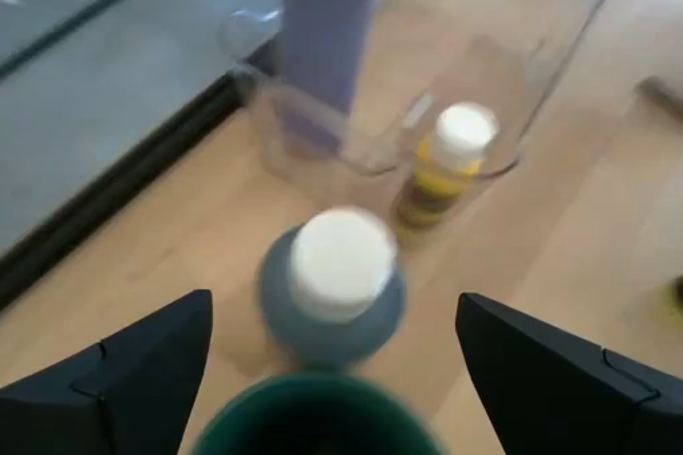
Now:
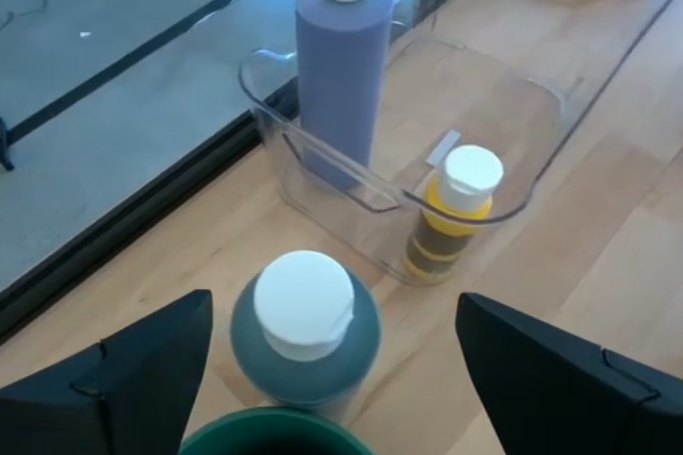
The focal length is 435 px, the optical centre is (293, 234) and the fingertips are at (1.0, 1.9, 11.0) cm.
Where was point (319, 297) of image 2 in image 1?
[357, 257]
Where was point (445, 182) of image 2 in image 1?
[438, 142]
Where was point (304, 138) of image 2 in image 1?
[292, 100]
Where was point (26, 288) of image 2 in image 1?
out of view
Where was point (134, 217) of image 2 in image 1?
[111, 192]
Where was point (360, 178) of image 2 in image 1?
[354, 141]
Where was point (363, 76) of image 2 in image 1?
[350, 35]
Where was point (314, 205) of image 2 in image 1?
[296, 173]
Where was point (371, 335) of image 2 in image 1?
[397, 293]
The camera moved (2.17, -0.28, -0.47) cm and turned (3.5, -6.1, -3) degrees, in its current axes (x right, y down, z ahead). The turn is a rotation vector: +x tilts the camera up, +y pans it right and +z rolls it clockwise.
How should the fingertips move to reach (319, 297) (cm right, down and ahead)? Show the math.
Match in image 1: (357, 257)
Lens distortion: small
Corrected for the turn = (357, 257) rotated by (-3.5, 6.1, 3) degrees = (404, 289)
Disparity in x = 404 - 319 = 85 px
Pixels from centre = 404 - 293 = 111 px
Depth = (focal length * move right - pixels from centre * move ahead) / disparity = (435 * 2.17 - 111 * (-0.47)) / 85 = (943.95 - (-52.17)) / 85 = 996.12 / 85 = 11.7 cm
Right of the camera = (x - centre x) * depth / focal length = (319 - 293) * 11.7 / 435 = 0.7 cm
Down from the camera = (y - centre y) * depth / focal length = (297 - 234) * 11.7 / 435 = 1.7 cm
Offset = (right, down, depth) - fingertips = (0.7, 1.7, 11.7) - (1.0, 1.9, 11.0) = (-0.3, -0.2, 0.7) cm
Between the fingers? maybe
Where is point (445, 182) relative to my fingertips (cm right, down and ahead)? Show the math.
Match in image 1: (438, 142)
Lens distortion: small
Corrected for the turn = (438, 142) rotated by (-3.5, 6.1, 3) degrees = (494, 175)
Disparity in x = 494 - 445 = 49 px
Pixels from centre = 494 - 293 = 201 px
Depth = (focal length * move right - pixels from centre * move ahead) / disparity = (435 * 2.17 - 201 * (-0.47)) / 49 = (943.95 - (-94.47)) / 49 = 1038.42 / 49 = 21.2 cm
Right of the camera = (x - centre x) * depth / focal length = (445 - 293) * 21.2 / 435 = 7.4 cm
Down from the camera = (y - centre y) * depth / focal length = (182 - 234) * 21.2 / 435 = -2.5 cm
Offset = (right, down, depth) - fingertips = (7.4, -2.5, 21.2) - (1.0, 1.9, 11.0) = (6.4, -4.4, 10.2) cm
Between the fingers? no
